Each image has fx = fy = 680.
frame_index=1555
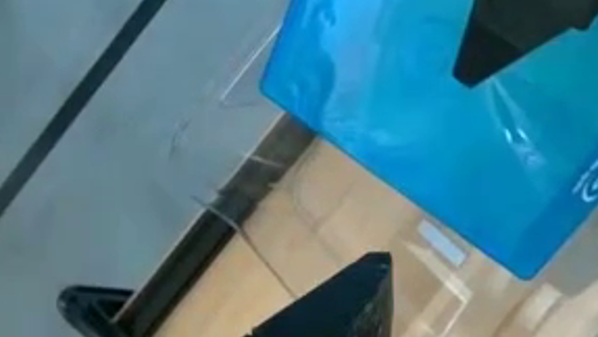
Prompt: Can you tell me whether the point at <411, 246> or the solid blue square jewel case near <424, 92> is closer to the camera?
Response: The solid blue square jewel case near <424, 92>

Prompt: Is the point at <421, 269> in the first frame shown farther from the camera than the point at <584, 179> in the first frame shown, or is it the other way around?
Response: The point at <421, 269> in the first frame shown

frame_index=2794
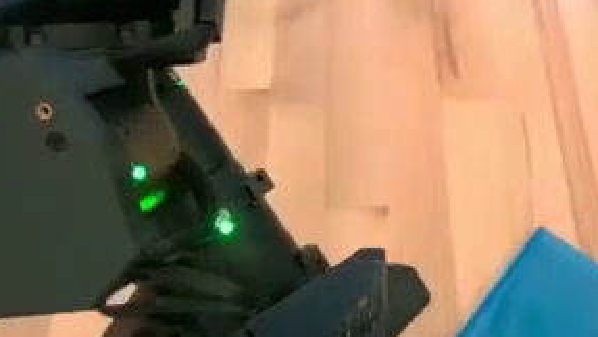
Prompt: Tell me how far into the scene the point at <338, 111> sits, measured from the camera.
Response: 56.2 centimeters

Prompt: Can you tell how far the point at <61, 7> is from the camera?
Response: 24.6 centimeters

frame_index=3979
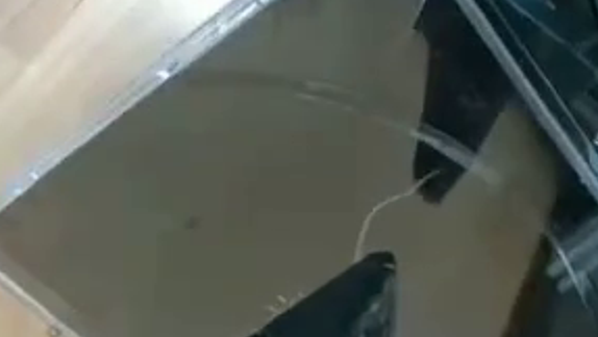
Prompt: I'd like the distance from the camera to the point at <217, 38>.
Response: 12.5 centimeters

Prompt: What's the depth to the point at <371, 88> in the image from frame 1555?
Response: 31.6 centimeters

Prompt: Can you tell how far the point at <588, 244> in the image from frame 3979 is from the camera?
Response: 12.0 centimeters

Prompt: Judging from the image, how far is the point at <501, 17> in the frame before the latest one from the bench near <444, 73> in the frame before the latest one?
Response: 8.6 centimeters

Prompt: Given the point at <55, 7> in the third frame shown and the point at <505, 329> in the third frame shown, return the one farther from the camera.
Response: The point at <55, 7> in the third frame shown

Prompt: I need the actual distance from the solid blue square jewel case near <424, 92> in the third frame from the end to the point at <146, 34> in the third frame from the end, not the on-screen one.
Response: 153.2 centimeters

